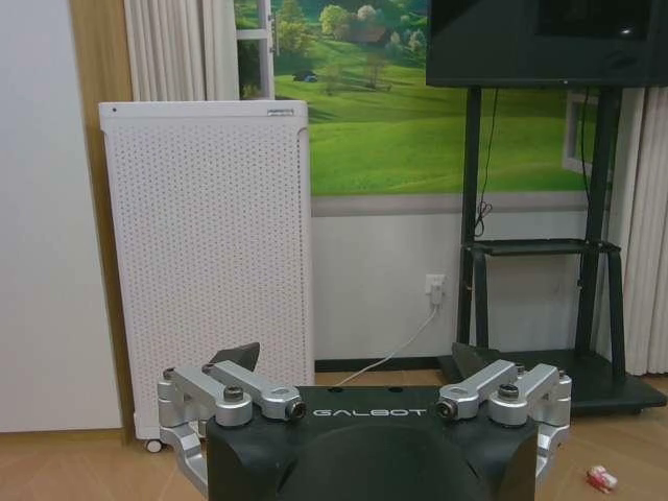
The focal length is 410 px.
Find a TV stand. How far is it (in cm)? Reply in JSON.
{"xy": [590, 381], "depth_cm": 153.4}
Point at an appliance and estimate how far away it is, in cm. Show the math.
Position in the image: (209, 261)
Endpoints: (119, 270), (311, 264)
Span in pixels = sqrt((311 - 119)**2 + (270 - 264)**2) = 192 px
Actual span ~ 55.3 cm
Depth = focal length * actual span / span in pixels = 410 * 55.3 / 192 = 118.1 cm
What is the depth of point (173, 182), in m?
1.130
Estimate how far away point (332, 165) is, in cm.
165.1
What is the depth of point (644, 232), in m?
1.588
